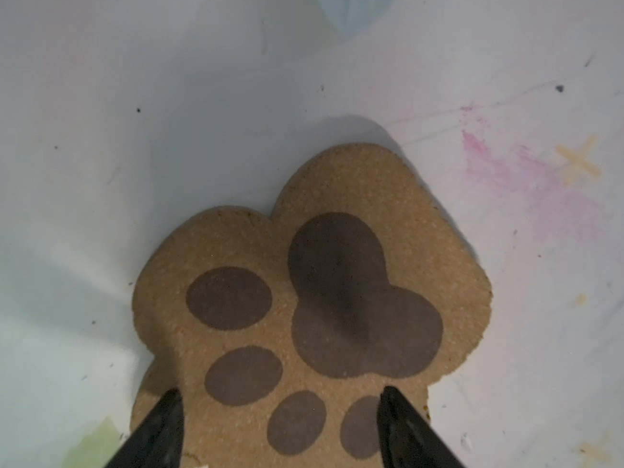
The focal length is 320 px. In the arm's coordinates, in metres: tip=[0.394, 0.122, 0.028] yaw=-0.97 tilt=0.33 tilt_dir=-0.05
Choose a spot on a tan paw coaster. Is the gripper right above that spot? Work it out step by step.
Tan paw coaster: at (309, 300)
Where the gripper would land: (273, 357)
Offset right in the picture ~ 0.013 m
Offset up in the picture ~ 0.018 m
Picture right, in the arm's axes = (cos(yaw), sin(yaw)) = (cos(-0.97), sin(-0.97)) = (0.565, -0.825)
Picture up, in the arm's axes = (-sin(yaw), cos(yaw)) = (0.825, 0.565)
Move = offset right * picture right + offset up * picture up = 0.013 * (0.565, -0.825) + 0.018 * (0.825, 0.565) = (0.022, -0.001) m
Target = tip + move = (0.394, 0.122) + (0.022, -0.001) = (0.416, 0.121) m
Distance to move = sqrt(0.022**2 + (-0.001)**2) = 0.022 m
Lined up (within 0.02 m)? 0.022 >= 0.02, so no
